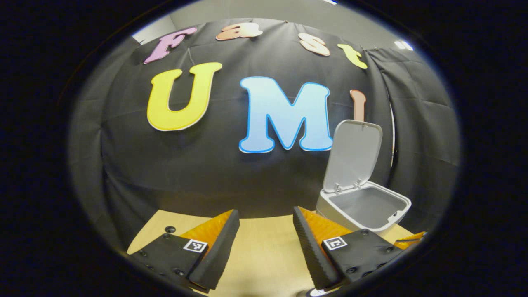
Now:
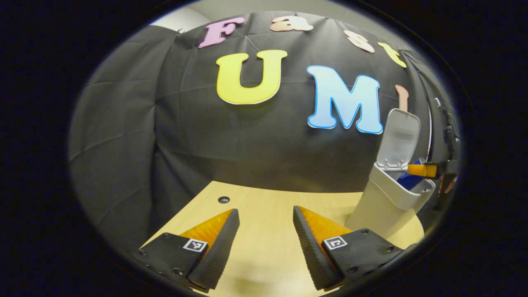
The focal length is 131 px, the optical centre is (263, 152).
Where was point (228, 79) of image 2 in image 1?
[158, 101]
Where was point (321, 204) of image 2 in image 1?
[271, 232]
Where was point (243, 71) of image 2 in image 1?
[173, 90]
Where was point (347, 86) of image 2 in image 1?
[289, 98]
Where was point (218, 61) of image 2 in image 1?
[153, 79]
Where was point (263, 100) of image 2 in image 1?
[190, 124]
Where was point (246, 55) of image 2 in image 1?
[179, 71]
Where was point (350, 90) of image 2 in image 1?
[292, 103]
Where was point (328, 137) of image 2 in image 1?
[266, 162]
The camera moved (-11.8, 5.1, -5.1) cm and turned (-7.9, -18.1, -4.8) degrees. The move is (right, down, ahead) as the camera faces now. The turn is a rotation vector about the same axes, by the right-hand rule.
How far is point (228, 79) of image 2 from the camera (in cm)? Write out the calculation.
Same point in image 1: (158, 101)
Lens distortion: too large to triangulate
Depth: about 51.3 cm
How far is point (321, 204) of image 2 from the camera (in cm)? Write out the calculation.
Same point in image 1: (271, 232)
Lens distortion: too large to triangulate
Depth: about 53.3 cm
